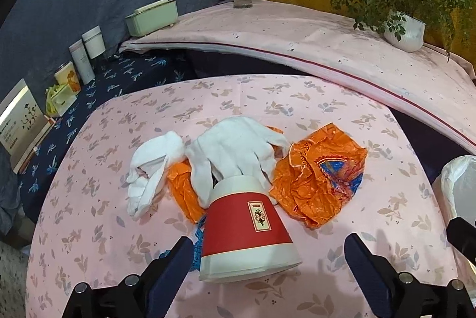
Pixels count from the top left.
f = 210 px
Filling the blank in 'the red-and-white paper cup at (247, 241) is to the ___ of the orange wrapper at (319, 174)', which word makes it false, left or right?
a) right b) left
a)
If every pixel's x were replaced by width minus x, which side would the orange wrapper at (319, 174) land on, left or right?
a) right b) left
b)
